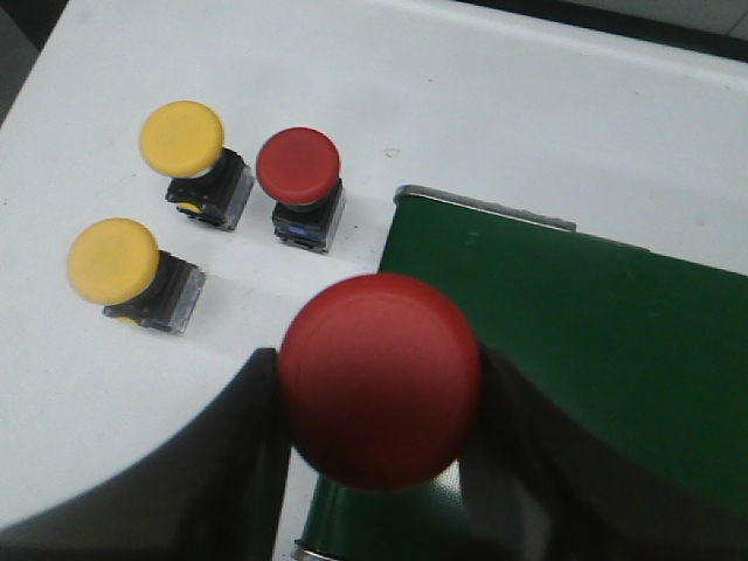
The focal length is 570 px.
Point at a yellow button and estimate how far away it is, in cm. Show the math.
Location: (182, 133)
Edge pixels: (140, 139), (222, 139)
Size in the image = 222 - 140 = 82 px
Physical size: about 3.8 cm
Depth = focal length * physical size / size in the image = 570 * 3.8 / 82 = 26.4 cm
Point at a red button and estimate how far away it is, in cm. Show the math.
Location: (380, 362)
Edge pixels: (365, 276), (398, 489)
Size in the image = sqrt((398 - 365)^2 + (489 - 276)^2) = 216 px
Physical size: about 4.0 cm
Depth = focal length * physical size / size in the image = 570 * 4.0 / 216 = 10.6 cm
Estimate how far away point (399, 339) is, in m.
0.108
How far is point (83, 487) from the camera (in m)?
0.286
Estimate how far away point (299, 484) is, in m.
0.287
